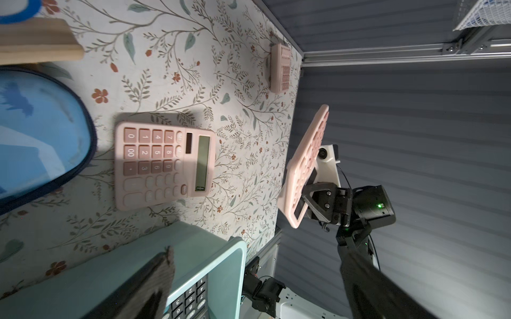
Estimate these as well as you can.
Query: Turn this picture through a half turn: is the blue dinosaur pencil case seen at 46,125 then on the left or right of it?
Result: right
Query: Which side border of the image, left or right, has less space between it and the blue dinosaur pencil case seen at 46,125?
Result: left
